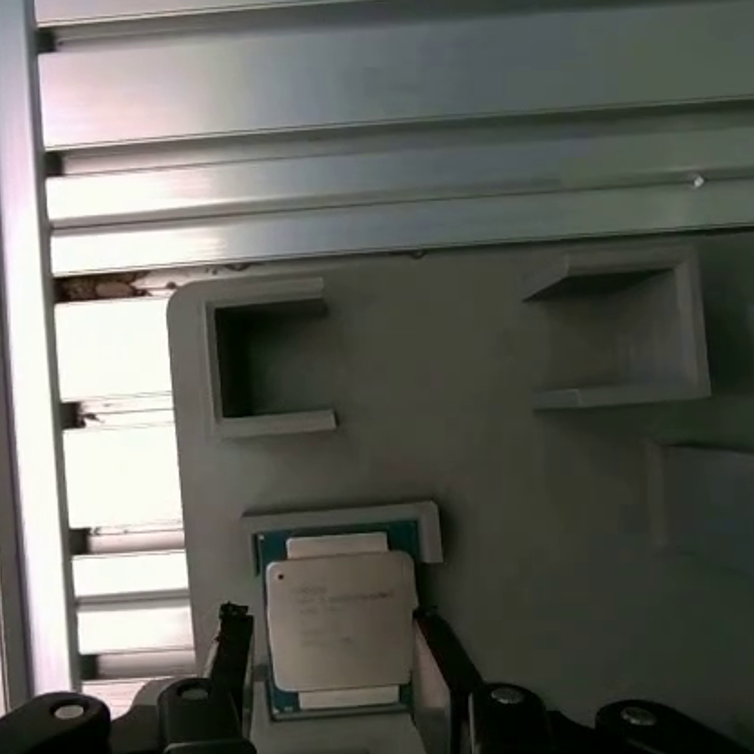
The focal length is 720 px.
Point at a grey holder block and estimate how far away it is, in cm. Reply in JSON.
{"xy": [622, 333], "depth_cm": 21.0}
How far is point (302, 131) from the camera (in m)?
0.22
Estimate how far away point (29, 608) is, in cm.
22.6
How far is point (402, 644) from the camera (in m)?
0.20
